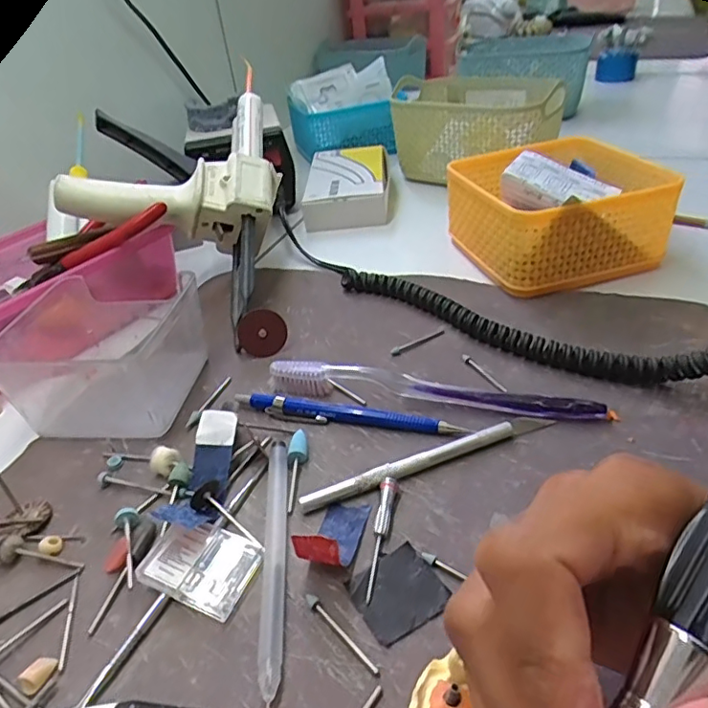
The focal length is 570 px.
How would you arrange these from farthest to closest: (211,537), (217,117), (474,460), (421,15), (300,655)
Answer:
(421,15) → (217,117) → (474,460) → (211,537) → (300,655)

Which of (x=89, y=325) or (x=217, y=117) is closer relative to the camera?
(x=89, y=325)

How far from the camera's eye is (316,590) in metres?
0.24

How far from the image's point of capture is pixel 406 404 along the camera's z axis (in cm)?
32.7

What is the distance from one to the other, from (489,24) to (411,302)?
1.04 m

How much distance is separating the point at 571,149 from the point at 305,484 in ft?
1.24

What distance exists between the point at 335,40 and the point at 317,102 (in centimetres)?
28.2

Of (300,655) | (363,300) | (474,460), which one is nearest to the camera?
(300,655)

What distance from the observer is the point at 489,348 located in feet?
1.19

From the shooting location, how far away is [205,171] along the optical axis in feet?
1.41

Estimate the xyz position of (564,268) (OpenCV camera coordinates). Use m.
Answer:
(0.147, -0.060, 0.396)

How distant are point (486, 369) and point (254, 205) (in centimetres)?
20.8

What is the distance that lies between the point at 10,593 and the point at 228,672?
0.372 feet

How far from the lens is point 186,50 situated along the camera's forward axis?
714 millimetres

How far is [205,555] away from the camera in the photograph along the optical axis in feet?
0.82

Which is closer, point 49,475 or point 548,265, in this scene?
point 49,475

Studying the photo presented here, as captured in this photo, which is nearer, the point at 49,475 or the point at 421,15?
the point at 49,475

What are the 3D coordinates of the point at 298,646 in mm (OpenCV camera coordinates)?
(-21, 114, 221)

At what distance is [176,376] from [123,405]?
0.04 m

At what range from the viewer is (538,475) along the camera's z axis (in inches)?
10.75

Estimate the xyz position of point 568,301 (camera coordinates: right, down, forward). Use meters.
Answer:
(0.151, -0.037, 0.398)

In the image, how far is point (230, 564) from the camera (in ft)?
0.81

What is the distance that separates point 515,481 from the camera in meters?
0.28
